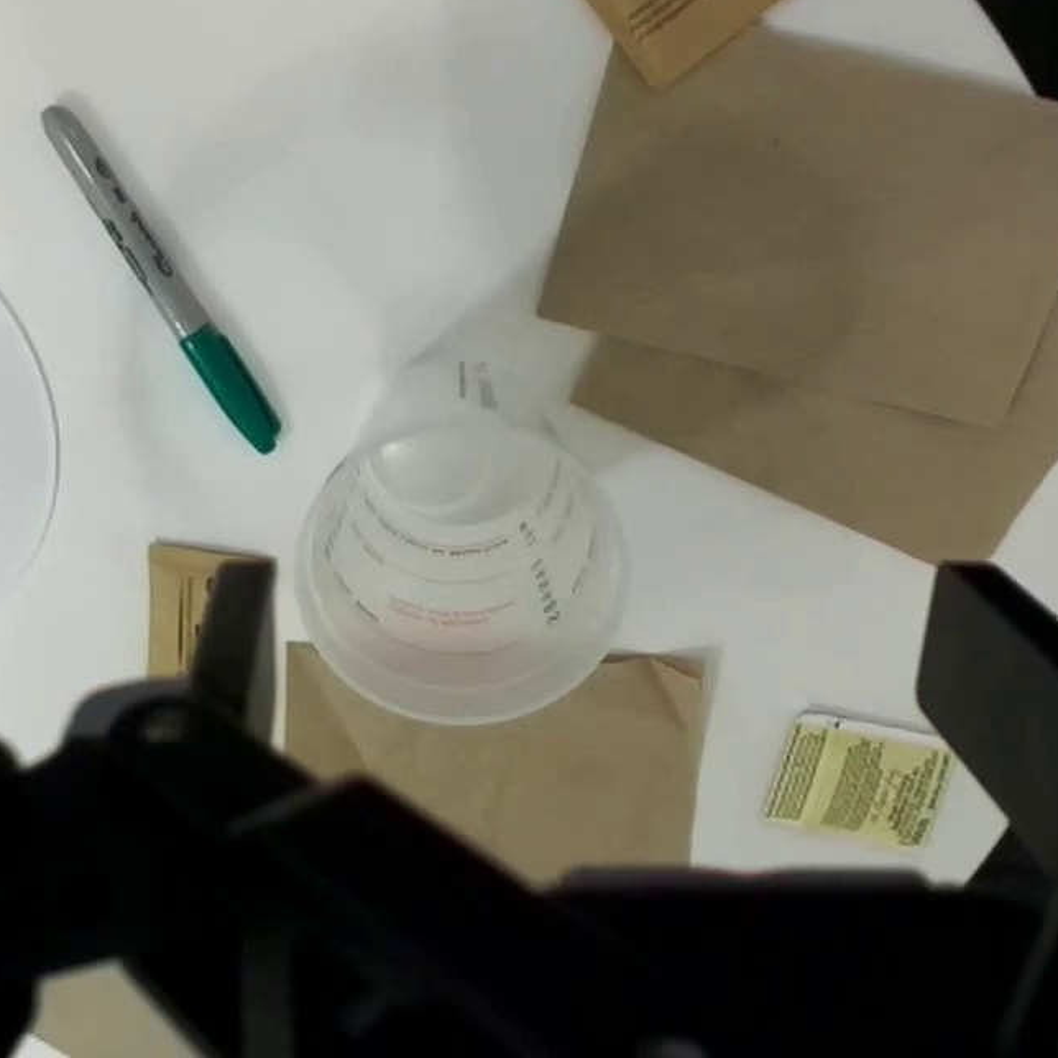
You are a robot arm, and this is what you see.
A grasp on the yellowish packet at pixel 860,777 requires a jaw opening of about 0.066 m.
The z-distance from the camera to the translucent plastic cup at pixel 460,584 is 0.404 m.
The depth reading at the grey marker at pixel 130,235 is 0.402 m.
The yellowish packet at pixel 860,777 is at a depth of 0.471 m.
